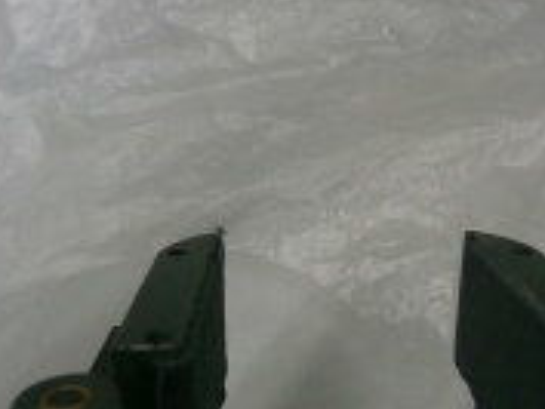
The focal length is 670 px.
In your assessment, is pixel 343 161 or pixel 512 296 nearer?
pixel 512 296

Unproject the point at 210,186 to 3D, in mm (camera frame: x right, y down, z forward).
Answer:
(-15, -4, 164)

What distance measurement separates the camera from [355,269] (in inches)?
5.94

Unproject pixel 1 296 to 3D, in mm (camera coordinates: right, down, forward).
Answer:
(-62, 21, 153)

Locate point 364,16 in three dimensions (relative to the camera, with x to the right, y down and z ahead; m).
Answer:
(0.026, -0.052, 0.188)

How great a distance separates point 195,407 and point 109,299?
0.081 metres

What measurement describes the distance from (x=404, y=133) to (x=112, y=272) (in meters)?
0.079

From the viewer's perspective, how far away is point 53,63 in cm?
18.6

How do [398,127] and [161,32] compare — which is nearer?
[398,127]

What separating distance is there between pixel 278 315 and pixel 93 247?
4.7cm

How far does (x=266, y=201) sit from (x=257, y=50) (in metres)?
0.047

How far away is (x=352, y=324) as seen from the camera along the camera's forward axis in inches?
5.70

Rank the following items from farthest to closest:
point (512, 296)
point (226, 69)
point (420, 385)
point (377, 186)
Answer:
point (226, 69), point (377, 186), point (420, 385), point (512, 296)

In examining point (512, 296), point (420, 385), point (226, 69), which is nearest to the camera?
point (512, 296)

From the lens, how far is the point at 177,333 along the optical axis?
0.076m

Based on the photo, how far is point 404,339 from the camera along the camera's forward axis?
0.466 feet

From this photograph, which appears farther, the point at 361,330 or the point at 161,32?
the point at 161,32

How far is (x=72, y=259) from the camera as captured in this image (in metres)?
0.157

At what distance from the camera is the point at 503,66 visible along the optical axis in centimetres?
17.7

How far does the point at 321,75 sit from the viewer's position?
0.179 meters

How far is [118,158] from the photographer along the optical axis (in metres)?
0.170

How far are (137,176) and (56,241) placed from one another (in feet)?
0.081

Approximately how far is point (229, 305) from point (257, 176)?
34mm
